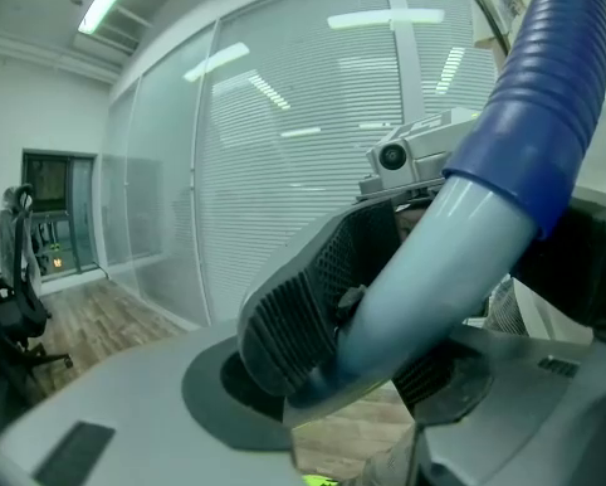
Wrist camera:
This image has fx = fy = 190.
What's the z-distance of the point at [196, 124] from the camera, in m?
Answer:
1.031
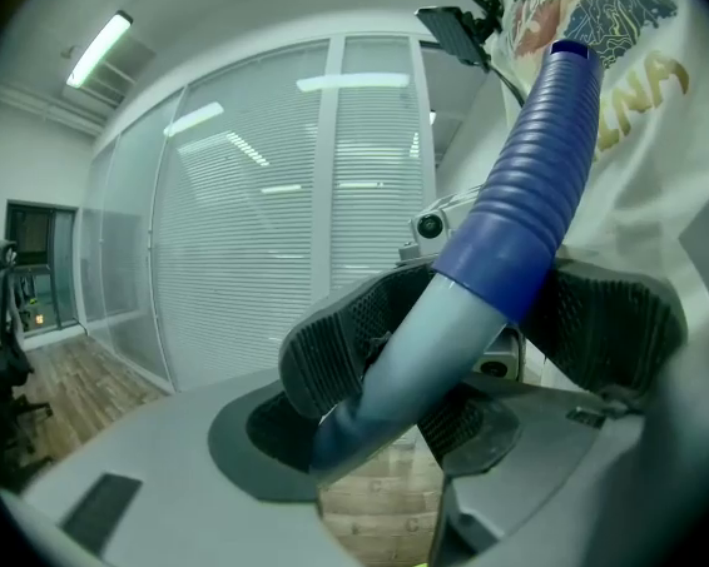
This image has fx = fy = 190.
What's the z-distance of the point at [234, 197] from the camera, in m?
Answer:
0.819
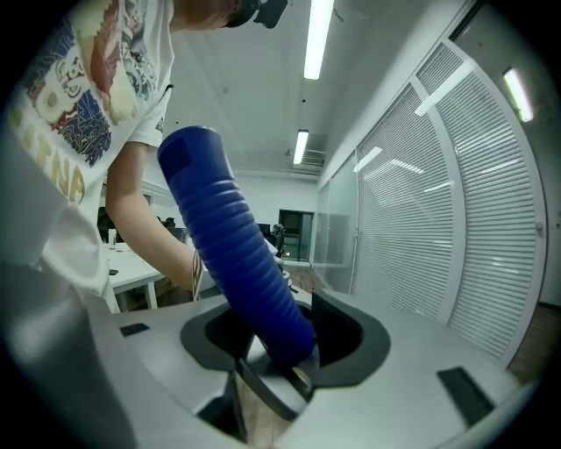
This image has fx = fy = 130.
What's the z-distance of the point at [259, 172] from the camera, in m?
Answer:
4.173
